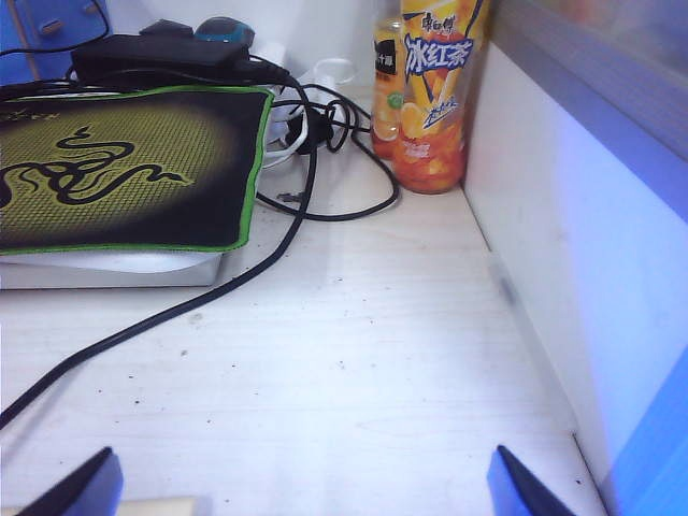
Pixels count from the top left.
Q: If I want the fingers aimed exactly at the bottle @ [443, 29], how do I shift them without going forward?
A: Needs 7.0cm right and 3.5cm up to point at the bottle @ [443, 29].
Q: Report the distance the bottle @ [443, 29] lies ahead of the fingertips along the gripper's heading.
A: Looks like 33.4cm.
